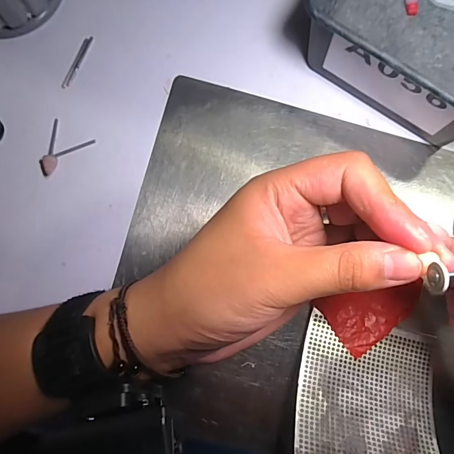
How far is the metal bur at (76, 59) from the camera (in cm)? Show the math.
Opposite edges: (90, 36), (63, 89)
Actual span ≈ 4.6 cm
Span in the image = sqrt((90 - 63)^2 + (89 - 36)^2) = 59 px
Focal length ≈ 360 px
Depth = focal length * actual span / span in the image = 360 * 4.6 / 59 = 28.1 cm
